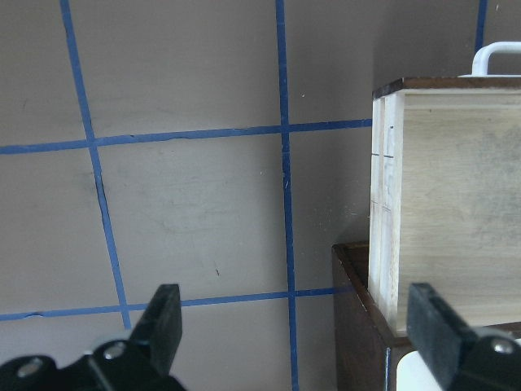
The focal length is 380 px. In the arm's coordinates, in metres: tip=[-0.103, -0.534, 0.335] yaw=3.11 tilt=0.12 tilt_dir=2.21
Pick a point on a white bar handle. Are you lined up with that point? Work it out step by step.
White bar handle: pixel (507, 48)
Going straight down, the gripper lands at: (262, 148)
Error right in the picture ≈ 0.213 m
Error up in the picture ≈ 0.105 m
Picture right, in the arm's axes = (cos(yaw), sin(yaw)) = (cos(3.11), sin(3.11)) = (-1.000, 0.032)
Picture up, in the arm's axes = (-sin(yaw), cos(yaw)) = (-0.032, -1.000)
Move = error right × picture right + error up × picture up = 0.213 × (-1.000, 0.032) + 0.105 × (-0.032, -1.000) = (-0.216, -0.098) m
New position = tip + move = (-0.103, -0.534) + (-0.216, -0.098) = (-0.319, -0.632) m
Length of the move = √((-0.216)² + (-0.098)²) = 0.237 m
Lined up (within 0.02 m)? 0.237 ≥ 0.02, so no
